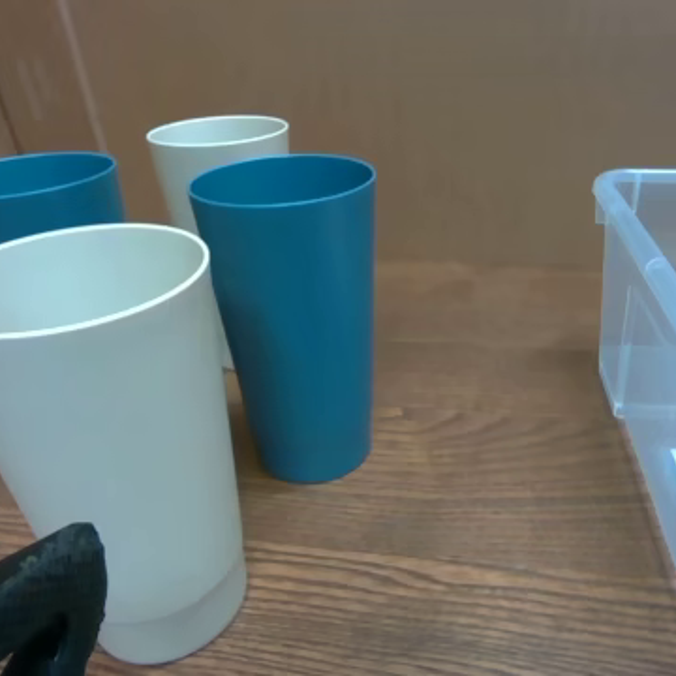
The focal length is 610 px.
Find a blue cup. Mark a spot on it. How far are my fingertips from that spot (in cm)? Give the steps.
Where the fingertips would meet: at (404, 556), depth: about 9.5 cm
Blue cup: at (284, 205), depth: about 25.5 cm
Ahead = object depth - fingertip depth = 25.5 - 9.5 = 16.0 cm
Right of the fingertips: about -5.2 cm
Down from the fingertips: about -9.0 cm
Total distance = sqrt(ahead^2 + right^2 + down^2) = sqrt(16.0^2 + (-5.2)^2 + (-9.0)^2) = 19.1 cm
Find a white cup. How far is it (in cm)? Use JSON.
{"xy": [83, 462], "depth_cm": 19.2}
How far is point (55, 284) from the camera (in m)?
0.237
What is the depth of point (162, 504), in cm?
21.3
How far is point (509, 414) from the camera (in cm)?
40.1
